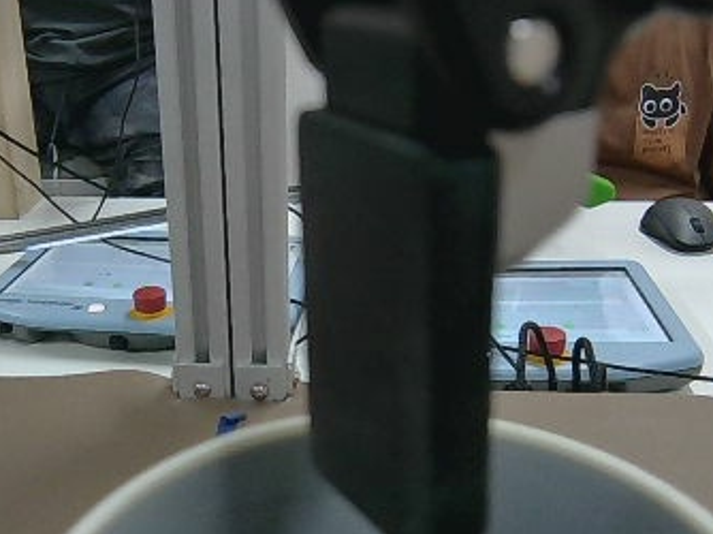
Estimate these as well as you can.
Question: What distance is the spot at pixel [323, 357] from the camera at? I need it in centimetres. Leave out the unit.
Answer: 13.0

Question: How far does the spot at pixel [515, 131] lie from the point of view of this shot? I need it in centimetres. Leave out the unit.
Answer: 10.4

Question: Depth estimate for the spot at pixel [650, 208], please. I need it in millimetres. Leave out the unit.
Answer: 1151

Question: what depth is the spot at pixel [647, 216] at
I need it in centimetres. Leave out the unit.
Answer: 114.5

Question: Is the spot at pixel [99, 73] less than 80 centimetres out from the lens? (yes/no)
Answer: No

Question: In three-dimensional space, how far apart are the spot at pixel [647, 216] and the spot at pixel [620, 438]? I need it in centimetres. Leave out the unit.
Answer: 65.9

